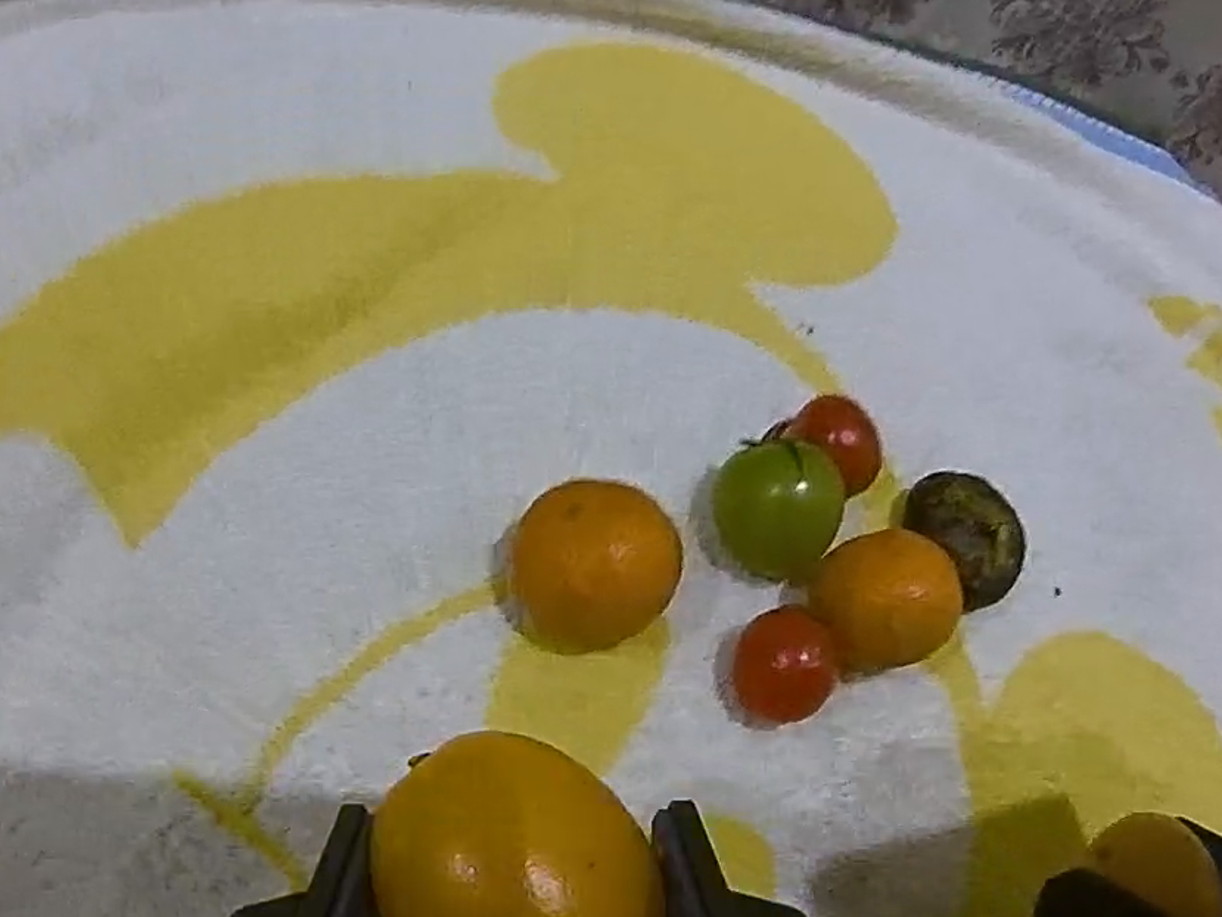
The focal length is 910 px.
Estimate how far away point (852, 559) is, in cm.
21.1
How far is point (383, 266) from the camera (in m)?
0.246
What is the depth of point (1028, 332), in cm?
29.3
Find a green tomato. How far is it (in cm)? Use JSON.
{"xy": [776, 493], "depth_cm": 21.4}
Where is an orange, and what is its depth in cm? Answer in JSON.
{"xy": [513, 877], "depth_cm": 9.9}
